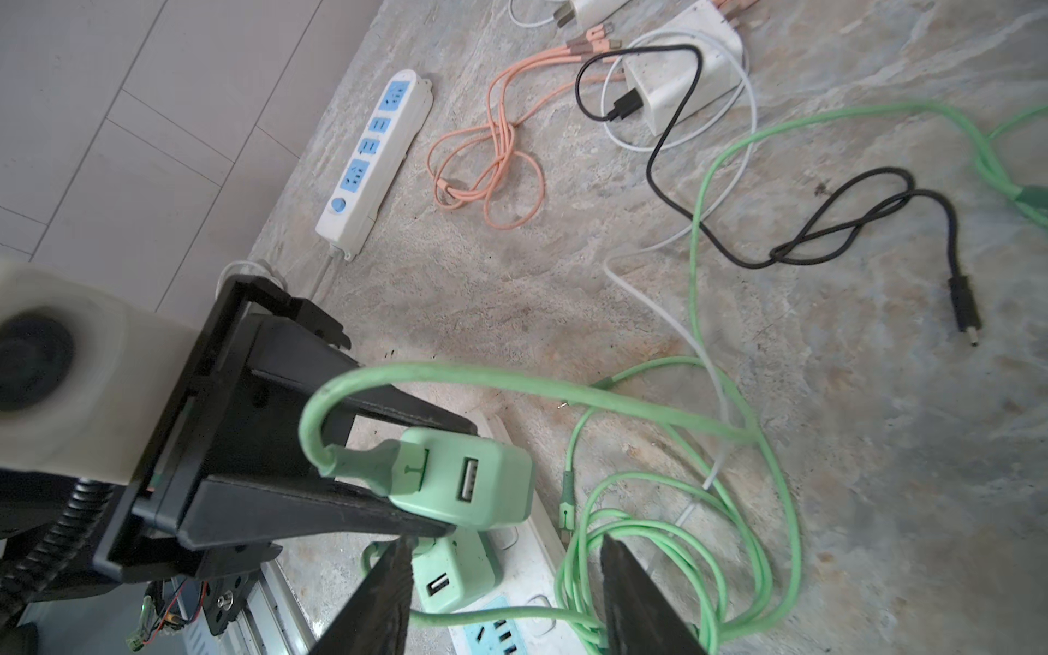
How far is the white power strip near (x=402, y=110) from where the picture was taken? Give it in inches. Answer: About 15.0 inches from the camera.
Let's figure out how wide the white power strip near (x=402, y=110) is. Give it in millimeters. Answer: Best guess: 52 millimeters.
